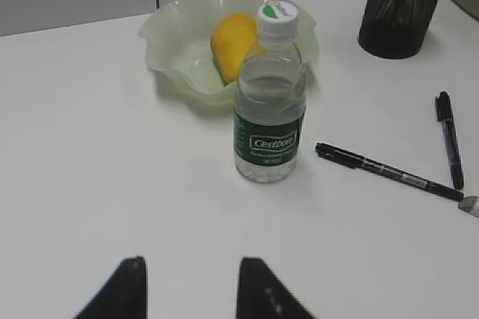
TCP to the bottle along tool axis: 28.2 cm.
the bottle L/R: Right.
